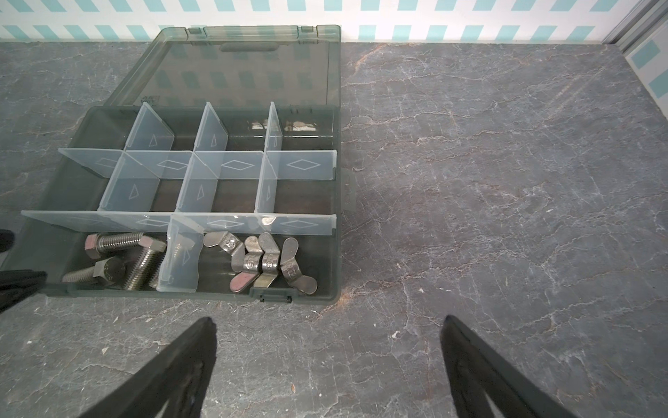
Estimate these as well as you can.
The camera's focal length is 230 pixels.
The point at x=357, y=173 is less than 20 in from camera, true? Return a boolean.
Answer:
true
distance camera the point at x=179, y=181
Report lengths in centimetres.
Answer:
28.6 cm
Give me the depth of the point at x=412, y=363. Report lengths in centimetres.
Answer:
20.9 cm
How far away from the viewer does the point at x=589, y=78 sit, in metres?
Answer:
0.342 m
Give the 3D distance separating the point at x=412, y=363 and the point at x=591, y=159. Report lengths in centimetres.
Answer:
31.9 cm
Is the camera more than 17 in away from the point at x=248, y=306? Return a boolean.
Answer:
false
